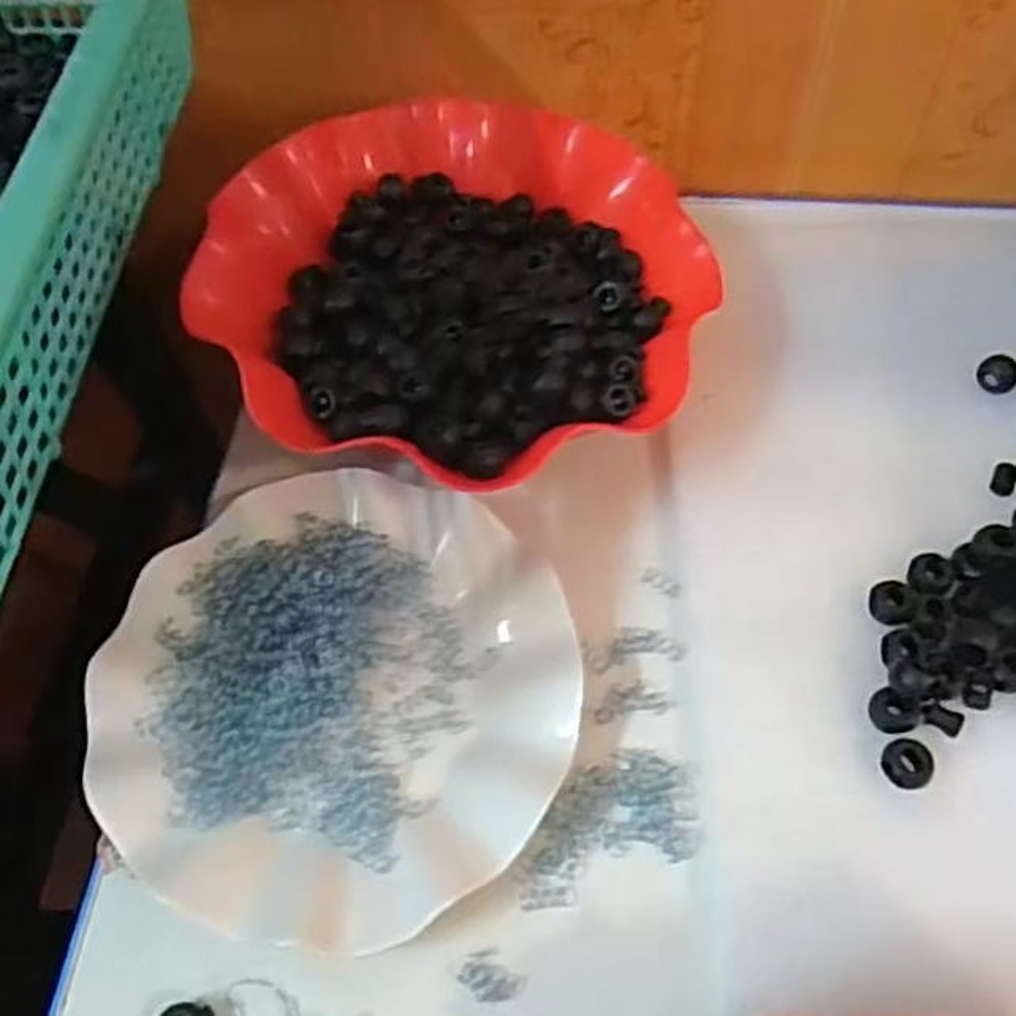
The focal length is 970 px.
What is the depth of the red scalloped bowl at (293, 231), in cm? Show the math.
Opposite edges: (179, 296), (724, 296)
Actual span ≈ 24.7 cm
Span in the image = 724 − 179 = 545 px
Depth = focal length × actual span ÷ span in the image = 970 × 24.7 ÷ 545 = 44.0 cm
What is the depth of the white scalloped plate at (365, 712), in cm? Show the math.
Opposite edges: (83, 690), (584, 690)
Actual span ≈ 19.2 cm
Span in the image = 584 − 83 = 501 px
Depth = focal length × actual span ÷ span in the image = 970 × 19.2 ÷ 501 = 37.2 cm
